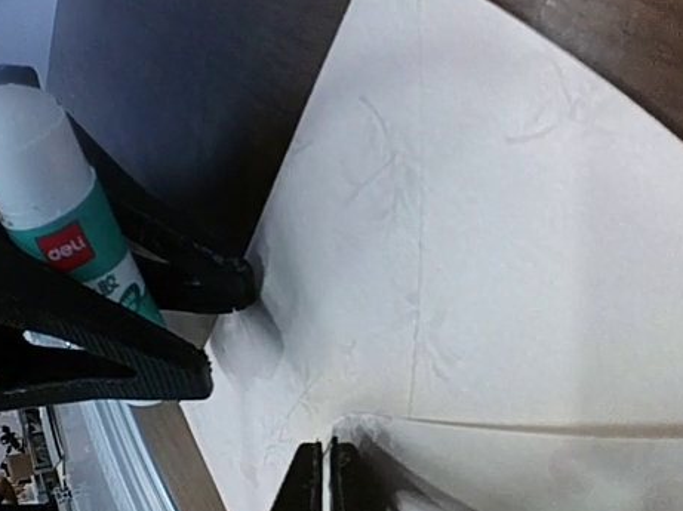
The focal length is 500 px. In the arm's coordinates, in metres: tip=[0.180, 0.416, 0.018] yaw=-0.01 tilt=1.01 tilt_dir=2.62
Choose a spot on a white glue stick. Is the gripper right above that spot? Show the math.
White glue stick: at (39, 178)
Where the gripper would land: (344, 460)
Error right in the image: about -0.023 m
Error up in the image: about 0.059 m
Image right, in the arm's axes = (cos(yaw), sin(yaw)) = (cos(-0.01), sin(-0.01)) = (1.000, -0.010)
Image up, in the arm's axes = (-sin(yaw), cos(yaw)) = (0.010, 1.000)
Move = error right * image right + error up * image up = -0.023 * (1.000, -0.010) + 0.059 * (0.010, 1.000) = (-0.022, 0.059) m
New position = tip + move = (0.180, 0.416) + (-0.022, 0.059) = (0.158, 0.475) m
Length of the move = sqrt((-0.022)^2 + 0.059^2) = 0.063 m
Lined up (within 0.02 m)? 0.063 >= 0.02, so no
